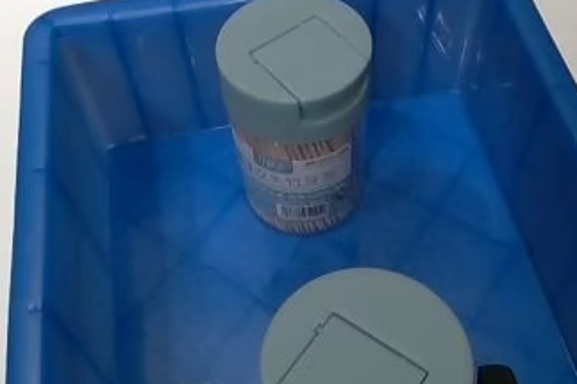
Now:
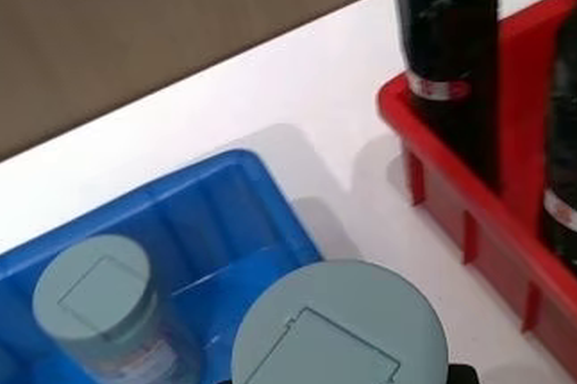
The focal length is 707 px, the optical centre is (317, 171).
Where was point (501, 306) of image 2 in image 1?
out of view
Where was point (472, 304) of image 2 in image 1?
out of view
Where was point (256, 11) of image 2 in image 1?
out of view
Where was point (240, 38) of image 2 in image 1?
out of view
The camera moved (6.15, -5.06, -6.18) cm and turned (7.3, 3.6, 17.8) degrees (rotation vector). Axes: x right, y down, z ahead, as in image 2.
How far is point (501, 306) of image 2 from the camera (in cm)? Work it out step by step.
In image 1: out of view, so can't triangulate
Estimated depth ≈ 33.9 cm
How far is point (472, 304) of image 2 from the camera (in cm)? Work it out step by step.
In image 1: out of view, so can't triangulate
Estimated depth ≈ 34.1 cm
